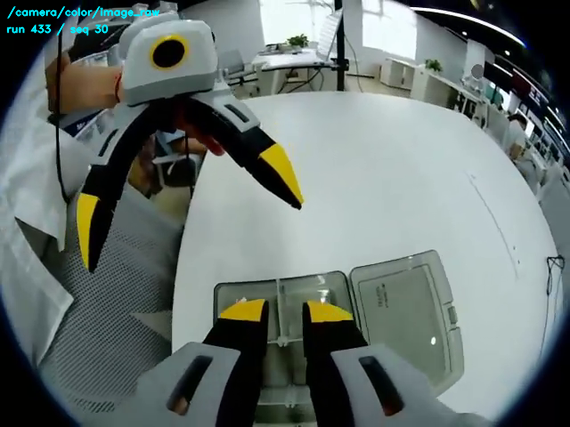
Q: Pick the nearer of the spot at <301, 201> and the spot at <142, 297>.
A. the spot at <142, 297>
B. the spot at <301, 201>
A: B
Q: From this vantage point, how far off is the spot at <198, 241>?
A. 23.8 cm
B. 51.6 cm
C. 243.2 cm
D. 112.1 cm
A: A
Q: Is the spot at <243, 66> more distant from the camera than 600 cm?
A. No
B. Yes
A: A
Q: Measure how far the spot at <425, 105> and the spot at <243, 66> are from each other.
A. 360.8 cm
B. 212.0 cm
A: A
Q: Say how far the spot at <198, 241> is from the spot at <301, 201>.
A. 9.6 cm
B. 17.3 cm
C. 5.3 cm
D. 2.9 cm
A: B
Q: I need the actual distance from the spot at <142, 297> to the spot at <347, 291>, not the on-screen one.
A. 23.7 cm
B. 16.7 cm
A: A
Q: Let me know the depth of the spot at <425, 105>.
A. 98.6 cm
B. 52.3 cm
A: B
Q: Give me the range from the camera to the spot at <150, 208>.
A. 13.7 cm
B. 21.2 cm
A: B
